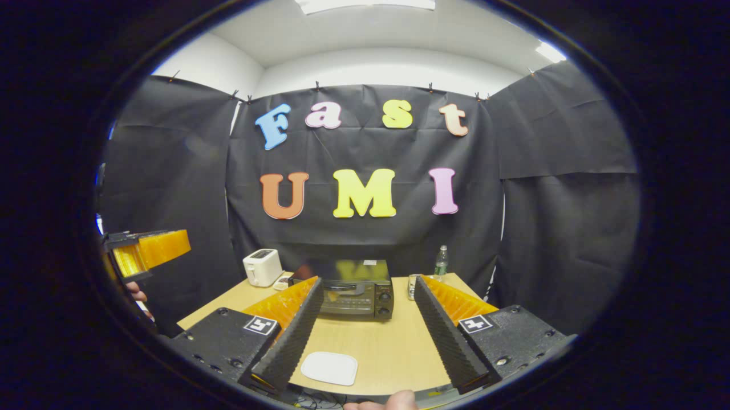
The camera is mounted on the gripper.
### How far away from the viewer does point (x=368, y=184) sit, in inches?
39.7 in.

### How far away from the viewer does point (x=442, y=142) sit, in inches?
39.0 in.

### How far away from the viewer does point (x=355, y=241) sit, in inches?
39.1 in.

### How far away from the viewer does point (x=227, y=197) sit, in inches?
33.0 in.

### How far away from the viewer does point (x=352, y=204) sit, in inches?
39.9 in.

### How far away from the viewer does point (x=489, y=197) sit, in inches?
37.8 in.

